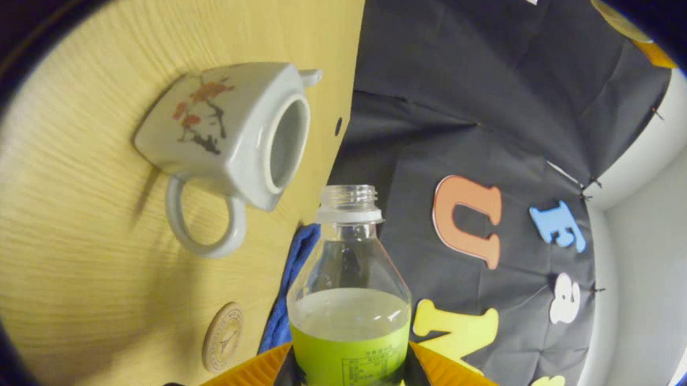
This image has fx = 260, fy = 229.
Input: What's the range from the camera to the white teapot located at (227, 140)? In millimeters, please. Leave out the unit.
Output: 69
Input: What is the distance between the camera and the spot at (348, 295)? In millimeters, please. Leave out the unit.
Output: 97
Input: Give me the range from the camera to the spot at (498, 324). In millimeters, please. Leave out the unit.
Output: 616
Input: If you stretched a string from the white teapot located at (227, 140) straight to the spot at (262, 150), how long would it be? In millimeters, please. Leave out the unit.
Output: 14
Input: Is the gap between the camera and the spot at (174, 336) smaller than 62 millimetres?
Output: no
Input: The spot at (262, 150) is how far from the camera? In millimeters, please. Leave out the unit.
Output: 80
